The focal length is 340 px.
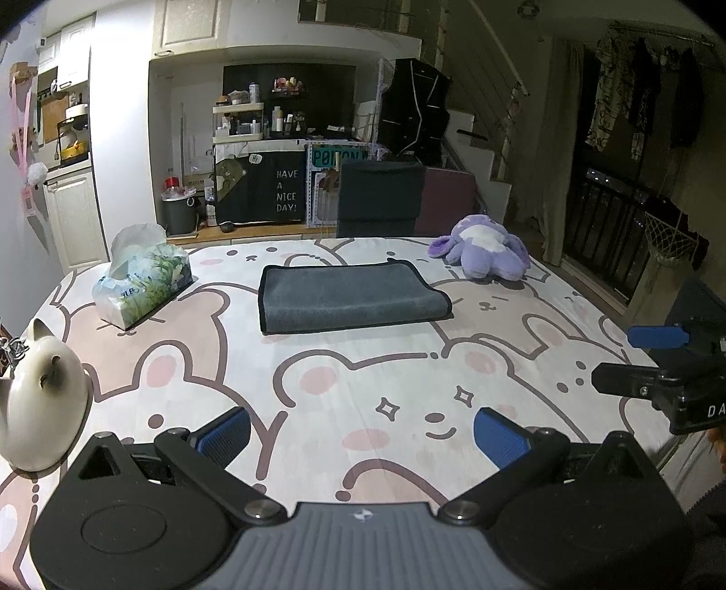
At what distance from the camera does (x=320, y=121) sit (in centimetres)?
213.2

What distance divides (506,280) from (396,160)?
1.663 meters

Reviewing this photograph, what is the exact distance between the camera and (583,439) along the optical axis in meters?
0.354

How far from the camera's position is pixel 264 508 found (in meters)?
0.061

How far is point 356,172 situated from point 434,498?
4.074ft

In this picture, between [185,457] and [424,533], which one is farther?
[185,457]

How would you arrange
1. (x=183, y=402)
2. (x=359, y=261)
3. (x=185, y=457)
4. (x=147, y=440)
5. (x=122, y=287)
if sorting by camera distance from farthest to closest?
(x=359, y=261) → (x=122, y=287) → (x=183, y=402) → (x=147, y=440) → (x=185, y=457)

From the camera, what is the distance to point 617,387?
0.158 meters

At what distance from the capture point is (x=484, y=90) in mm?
1863

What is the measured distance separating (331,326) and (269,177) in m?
1.901

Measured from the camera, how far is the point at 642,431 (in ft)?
1.176

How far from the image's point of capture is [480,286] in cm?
65.6

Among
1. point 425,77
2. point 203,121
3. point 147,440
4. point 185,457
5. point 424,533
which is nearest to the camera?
point 424,533

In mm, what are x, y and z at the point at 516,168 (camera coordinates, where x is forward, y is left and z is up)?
(2576, -1387, 1471)

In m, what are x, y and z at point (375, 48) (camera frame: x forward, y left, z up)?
(1.533, -0.084, 1.729)

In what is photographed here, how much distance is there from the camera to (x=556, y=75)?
2.016 m

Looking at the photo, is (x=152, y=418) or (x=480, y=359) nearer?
(x=152, y=418)

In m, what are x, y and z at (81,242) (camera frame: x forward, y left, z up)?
(1.739, 1.999, 0.634)

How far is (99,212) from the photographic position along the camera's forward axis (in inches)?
65.65

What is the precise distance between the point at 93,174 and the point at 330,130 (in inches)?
66.52

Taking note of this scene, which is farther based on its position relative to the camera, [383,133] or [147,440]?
[383,133]

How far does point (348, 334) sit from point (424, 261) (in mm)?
321

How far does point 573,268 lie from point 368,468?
3.143 meters
